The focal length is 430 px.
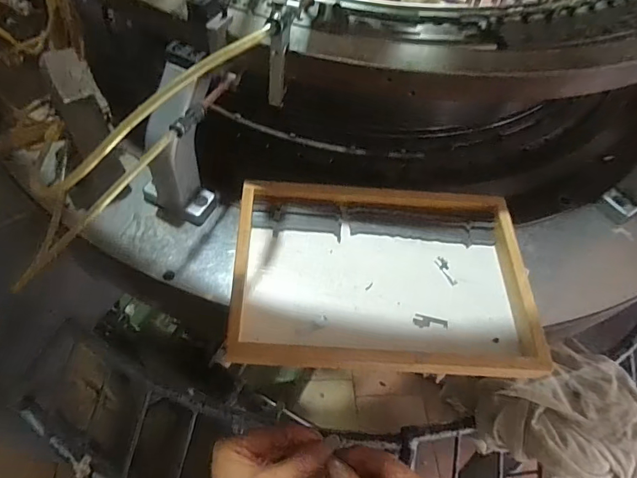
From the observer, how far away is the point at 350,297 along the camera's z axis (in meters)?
0.452

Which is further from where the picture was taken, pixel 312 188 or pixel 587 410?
pixel 587 410

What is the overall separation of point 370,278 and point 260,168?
21.0 centimetres

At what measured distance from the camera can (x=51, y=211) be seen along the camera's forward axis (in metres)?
0.462

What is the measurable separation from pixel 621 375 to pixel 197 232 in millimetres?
615

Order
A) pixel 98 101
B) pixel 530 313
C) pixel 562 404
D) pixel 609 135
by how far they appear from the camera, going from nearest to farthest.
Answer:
pixel 98 101
pixel 530 313
pixel 562 404
pixel 609 135

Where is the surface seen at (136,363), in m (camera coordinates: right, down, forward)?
(-0.384, 0.262, 0.886)

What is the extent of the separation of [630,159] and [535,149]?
120mm

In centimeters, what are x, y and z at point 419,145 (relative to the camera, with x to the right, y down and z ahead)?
(13.2, -12.2, 58.1)

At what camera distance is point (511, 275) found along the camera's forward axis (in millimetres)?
473

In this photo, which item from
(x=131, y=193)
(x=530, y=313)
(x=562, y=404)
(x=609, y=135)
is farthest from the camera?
(x=609, y=135)

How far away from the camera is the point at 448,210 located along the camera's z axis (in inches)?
20.20

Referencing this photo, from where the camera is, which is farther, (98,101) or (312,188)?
(312,188)

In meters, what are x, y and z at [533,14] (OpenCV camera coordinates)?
(0.208, -0.218, 0.438)

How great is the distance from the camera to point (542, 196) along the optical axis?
56.8 centimetres

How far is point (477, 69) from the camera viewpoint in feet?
1.262

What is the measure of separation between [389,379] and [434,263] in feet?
4.133

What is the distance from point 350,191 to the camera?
509mm

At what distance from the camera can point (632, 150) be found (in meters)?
0.614

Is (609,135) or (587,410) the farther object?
(609,135)

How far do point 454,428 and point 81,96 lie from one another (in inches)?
23.87

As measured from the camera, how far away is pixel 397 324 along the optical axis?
0.437 meters

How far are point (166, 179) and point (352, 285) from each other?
22.5cm
